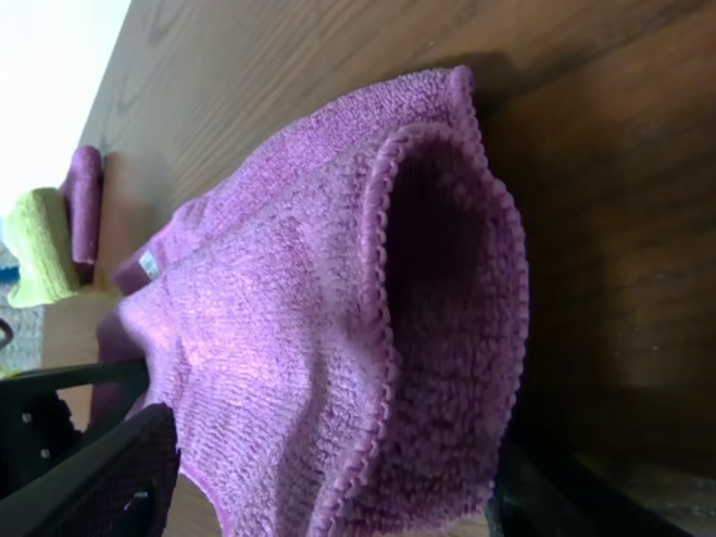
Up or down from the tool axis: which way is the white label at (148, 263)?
down

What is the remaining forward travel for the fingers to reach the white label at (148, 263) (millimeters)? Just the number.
181

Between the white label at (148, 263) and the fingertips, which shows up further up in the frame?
the white label at (148, 263)

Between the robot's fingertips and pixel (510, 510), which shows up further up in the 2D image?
the robot's fingertips

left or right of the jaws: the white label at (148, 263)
left

